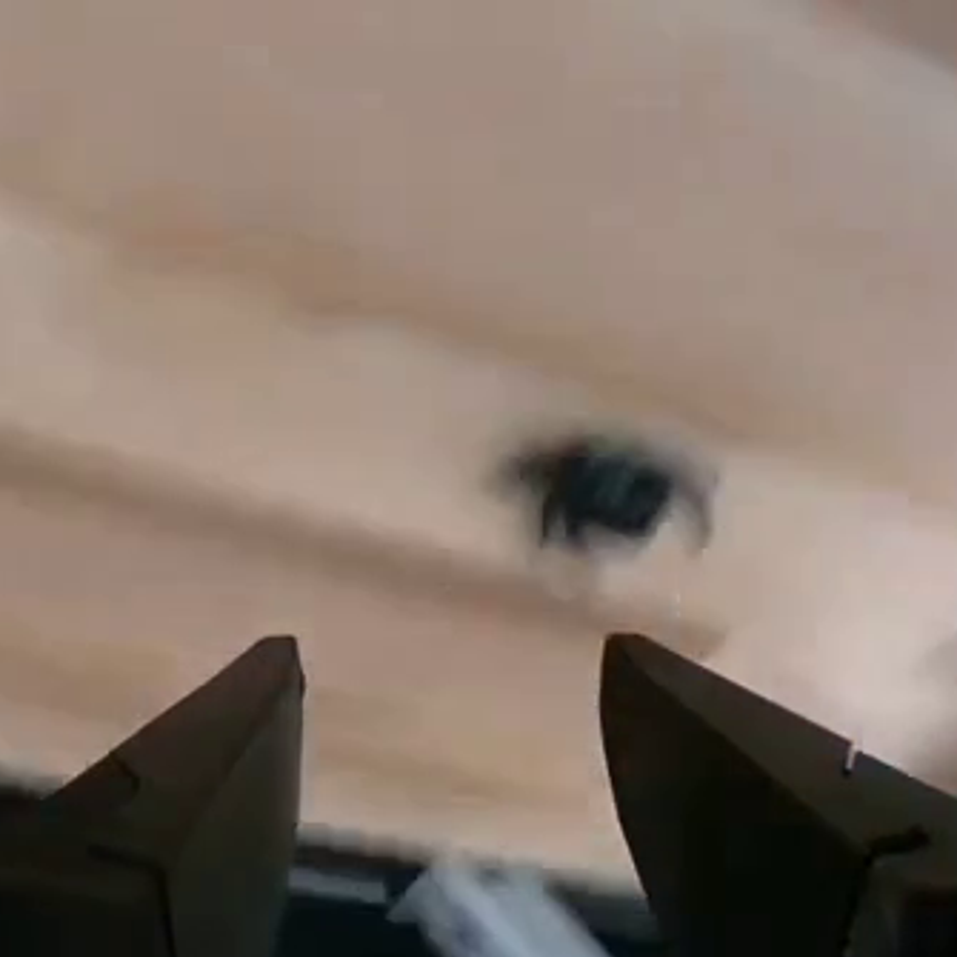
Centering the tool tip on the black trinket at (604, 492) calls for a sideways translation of 22 millimetres right.
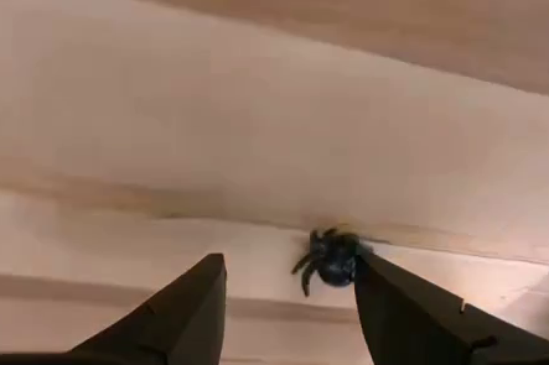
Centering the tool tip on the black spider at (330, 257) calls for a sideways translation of 10 millimetres right.
